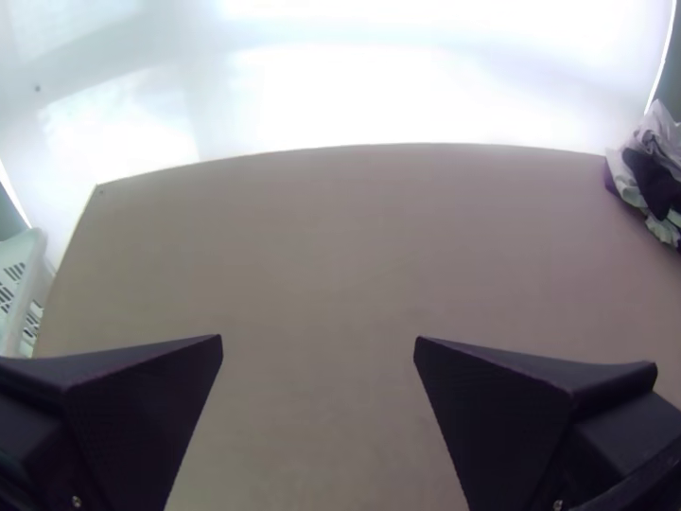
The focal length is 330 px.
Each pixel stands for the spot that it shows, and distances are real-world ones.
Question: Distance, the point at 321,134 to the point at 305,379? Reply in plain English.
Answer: Somewhere around 53.7 cm.

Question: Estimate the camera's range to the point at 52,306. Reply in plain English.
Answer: That's 27.6 cm.

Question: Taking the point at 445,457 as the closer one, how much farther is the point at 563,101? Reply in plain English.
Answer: About 46.7 cm.

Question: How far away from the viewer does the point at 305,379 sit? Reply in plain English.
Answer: 25.7 cm from the camera.

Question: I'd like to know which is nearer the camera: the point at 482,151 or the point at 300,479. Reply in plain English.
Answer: The nearer one is the point at 300,479.

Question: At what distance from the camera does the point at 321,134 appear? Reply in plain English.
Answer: Somewhere near 65.6 cm.

